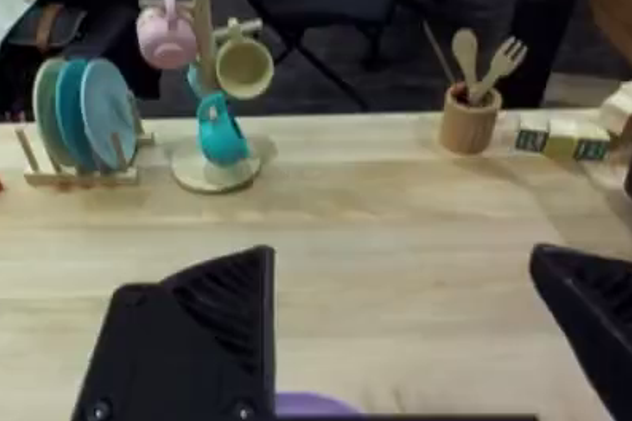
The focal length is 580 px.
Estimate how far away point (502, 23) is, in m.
2.544
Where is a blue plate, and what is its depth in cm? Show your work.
Location: (72, 75)
Opposite edges: (68, 61), (78, 168)
Span in pixels = sqrt((78 - 68)**2 + (168 - 61)**2) = 107 px
True span ~ 10.9 cm
Depth = focal length * true span / span in pixels = 580 * 10.9 / 107 = 59.1 cm
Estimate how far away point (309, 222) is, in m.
0.594
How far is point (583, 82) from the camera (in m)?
2.055
